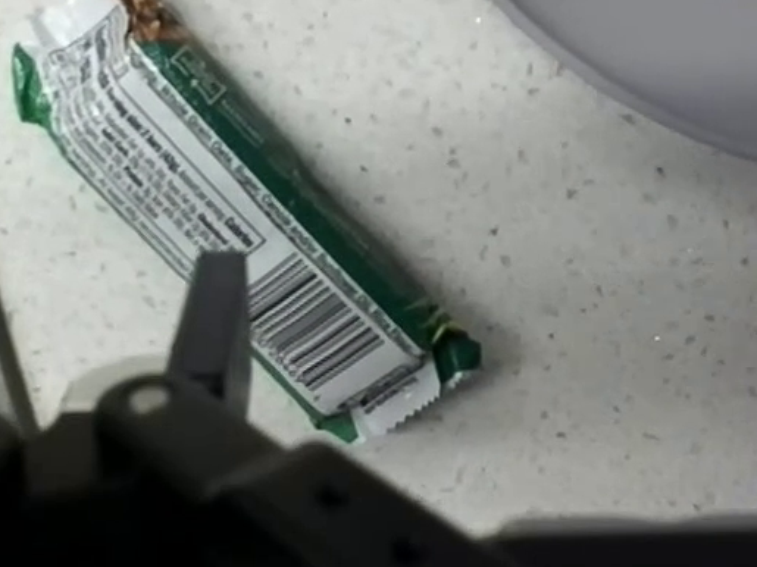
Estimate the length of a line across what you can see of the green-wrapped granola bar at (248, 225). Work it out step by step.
Real span ≈ 13.5 cm
Opposite edges: (45, 11), (421, 407)
Span in the image = √((421 - 45)² + (407 - 11)²) = 546 px
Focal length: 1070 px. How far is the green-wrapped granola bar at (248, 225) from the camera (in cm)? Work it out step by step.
Depth = focal length × real span / span in the image = 1070 × 13.5 / 546 = 26.5 cm
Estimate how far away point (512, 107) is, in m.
0.25
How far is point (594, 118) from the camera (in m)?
0.25
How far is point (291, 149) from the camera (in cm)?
26.0
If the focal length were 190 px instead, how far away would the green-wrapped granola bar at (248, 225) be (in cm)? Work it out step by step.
Depth = focal length × real span / span in the image = 190 × 13.5 / 546 = 4.7 cm
